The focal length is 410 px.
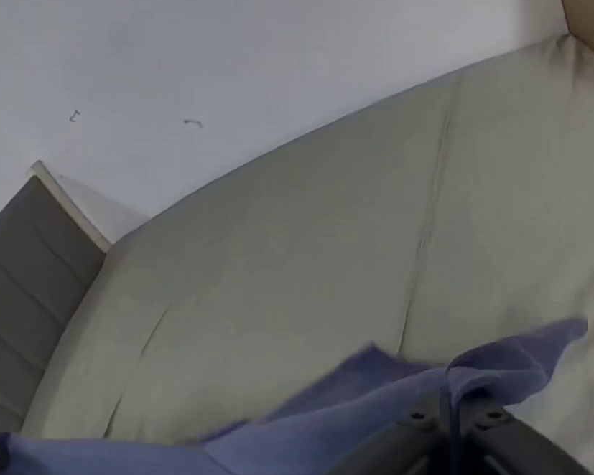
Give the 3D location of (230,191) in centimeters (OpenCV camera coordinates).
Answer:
(-16.1, -10.7, 98.2)

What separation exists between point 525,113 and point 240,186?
642mm

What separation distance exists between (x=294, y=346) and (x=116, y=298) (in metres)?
0.662

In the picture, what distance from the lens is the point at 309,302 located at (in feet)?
1.656

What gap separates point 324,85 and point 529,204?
25.10 inches

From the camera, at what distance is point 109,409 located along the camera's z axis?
627 mm

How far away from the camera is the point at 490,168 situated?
0.484 meters

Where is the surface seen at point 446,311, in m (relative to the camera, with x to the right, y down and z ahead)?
(0.141, 0.073, 0.370)

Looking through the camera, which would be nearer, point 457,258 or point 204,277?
point 457,258

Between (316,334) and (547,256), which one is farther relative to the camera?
(316,334)

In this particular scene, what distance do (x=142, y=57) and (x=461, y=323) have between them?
975 millimetres

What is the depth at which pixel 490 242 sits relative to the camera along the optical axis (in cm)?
39.5

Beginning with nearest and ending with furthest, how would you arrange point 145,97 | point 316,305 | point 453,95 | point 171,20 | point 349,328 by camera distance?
1. point 349,328
2. point 316,305
3. point 453,95
4. point 171,20
5. point 145,97

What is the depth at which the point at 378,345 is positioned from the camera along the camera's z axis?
39.2 cm

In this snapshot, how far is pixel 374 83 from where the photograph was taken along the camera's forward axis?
883mm

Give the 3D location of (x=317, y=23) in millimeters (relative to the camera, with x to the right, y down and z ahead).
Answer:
(16, -464, 825)

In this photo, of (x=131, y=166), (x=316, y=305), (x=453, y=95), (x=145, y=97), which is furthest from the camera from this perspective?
(x=131, y=166)

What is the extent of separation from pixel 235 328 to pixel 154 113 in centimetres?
72.0

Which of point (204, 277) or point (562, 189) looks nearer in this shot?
point (562, 189)

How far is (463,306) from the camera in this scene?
14.22 inches

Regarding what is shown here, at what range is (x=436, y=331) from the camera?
360 mm

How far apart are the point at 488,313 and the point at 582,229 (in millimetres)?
132

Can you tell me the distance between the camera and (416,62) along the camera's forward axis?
0.830 meters
